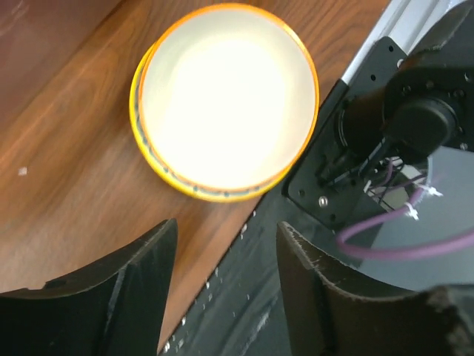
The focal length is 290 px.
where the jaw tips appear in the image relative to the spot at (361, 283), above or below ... above
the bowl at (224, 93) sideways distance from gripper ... left: 0.002 metres
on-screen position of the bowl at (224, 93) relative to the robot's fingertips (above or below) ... above
